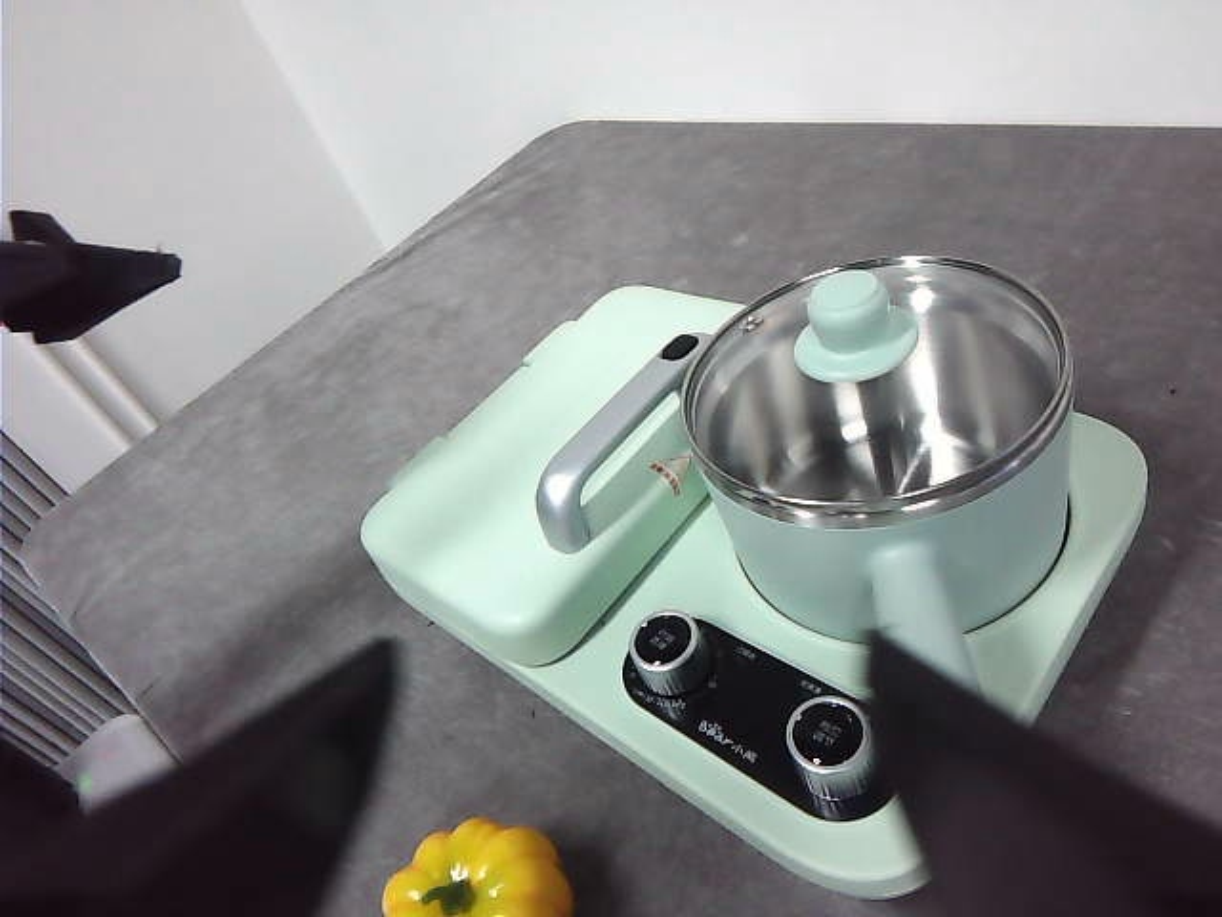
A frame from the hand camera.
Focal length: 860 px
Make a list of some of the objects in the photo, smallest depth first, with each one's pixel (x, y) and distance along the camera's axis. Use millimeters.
glass pot lid: [883, 390], 348 mm
yellow bell pepper: [482, 868], 364 mm
mint green pot: [764, 388], 388 mm
mint green electric cooker: [682, 524], 459 mm

